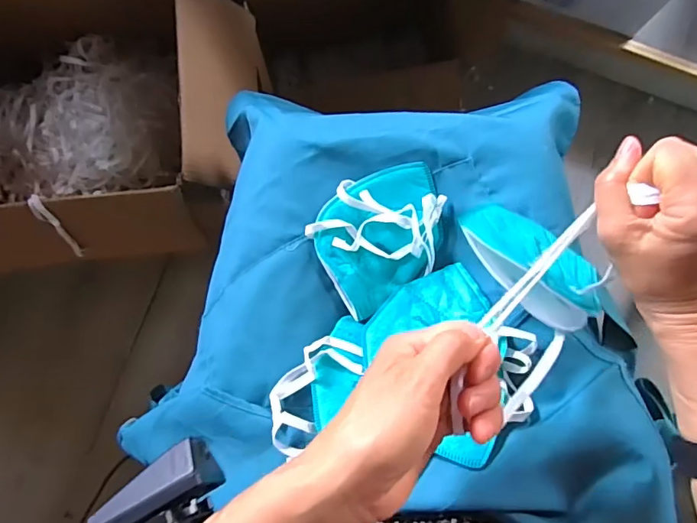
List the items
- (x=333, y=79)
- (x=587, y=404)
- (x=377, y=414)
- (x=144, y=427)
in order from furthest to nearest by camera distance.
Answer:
(x=333, y=79) > (x=144, y=427) > (x=587, y=404) > (x=377, y=414)

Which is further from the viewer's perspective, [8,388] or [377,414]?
[8,388]

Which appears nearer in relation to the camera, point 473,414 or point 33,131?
point 473,414

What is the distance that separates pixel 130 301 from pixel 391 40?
656mm

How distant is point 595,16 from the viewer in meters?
0.76

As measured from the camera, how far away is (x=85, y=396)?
3.115ft

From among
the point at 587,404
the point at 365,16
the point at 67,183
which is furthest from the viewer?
the point at 365,16

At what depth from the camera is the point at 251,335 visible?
414 mm

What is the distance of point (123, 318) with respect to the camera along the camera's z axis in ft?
3.05

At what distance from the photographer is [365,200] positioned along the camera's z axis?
1.395 feet

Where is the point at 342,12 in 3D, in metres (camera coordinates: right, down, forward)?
(-0.010, -0.414, 0.830)

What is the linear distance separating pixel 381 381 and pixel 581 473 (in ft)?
0.65

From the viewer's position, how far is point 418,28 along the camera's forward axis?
79.7cm

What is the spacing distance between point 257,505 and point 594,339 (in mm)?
310

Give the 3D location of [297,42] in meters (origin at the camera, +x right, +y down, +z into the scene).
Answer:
(-0.090, -0.386, 0.880)

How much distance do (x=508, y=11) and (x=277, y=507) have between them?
2.730ft

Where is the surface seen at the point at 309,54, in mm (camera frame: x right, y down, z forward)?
(-69, -370, 893)

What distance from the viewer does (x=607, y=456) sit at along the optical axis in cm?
36.0

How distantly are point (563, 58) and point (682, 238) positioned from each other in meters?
0.70

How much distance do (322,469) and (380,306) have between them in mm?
201

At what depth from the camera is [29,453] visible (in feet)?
3.09

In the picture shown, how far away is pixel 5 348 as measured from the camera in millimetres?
918
